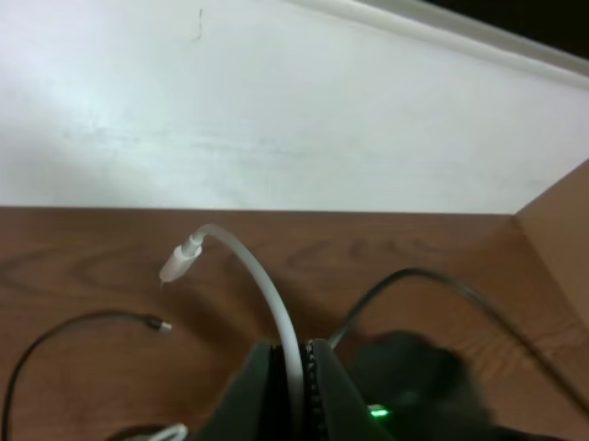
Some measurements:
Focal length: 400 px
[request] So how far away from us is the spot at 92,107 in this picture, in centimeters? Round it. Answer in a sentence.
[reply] Along the camera's viewing axis, the spot at 92,107 is 43 centimeters out.
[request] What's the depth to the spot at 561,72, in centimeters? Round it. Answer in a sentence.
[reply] The spot at 561,72 is at a depth of 63 centimeters.
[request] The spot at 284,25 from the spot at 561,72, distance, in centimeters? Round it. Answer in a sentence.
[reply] The real-world distance between the spot at 284,25 and the spot at 561,72 is approximately 49 centimeters.
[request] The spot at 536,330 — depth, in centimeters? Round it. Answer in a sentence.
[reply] The depth of the spot at 536,330 is 82 centimeters.
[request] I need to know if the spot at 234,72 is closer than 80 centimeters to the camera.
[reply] yes
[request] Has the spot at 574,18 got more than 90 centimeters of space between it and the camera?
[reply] no
